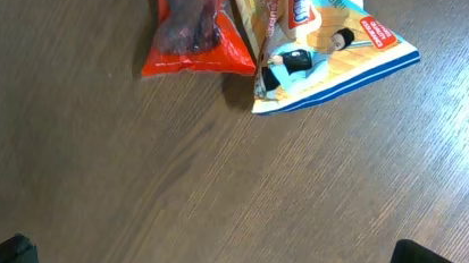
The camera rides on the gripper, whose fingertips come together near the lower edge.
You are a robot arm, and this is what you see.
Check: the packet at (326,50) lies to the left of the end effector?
nope
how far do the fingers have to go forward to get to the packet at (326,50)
That'd be 21.6 centimetres.
